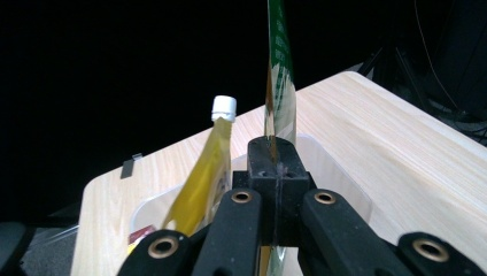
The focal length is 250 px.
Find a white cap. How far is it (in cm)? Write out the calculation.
Pixel: (224, 110)
Edges: (212, 107), (236, 110)
Apparent span = √((236 - 212)² + (110 - 107)²) = 24 px
True span ≈ 2.1 cm
Depth = focal length × true span / apparent span = 250 × 2.1 / 24 = 21.9 cm
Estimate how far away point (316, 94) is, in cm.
51.7
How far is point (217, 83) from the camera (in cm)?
96.1
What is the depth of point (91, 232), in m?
0.40
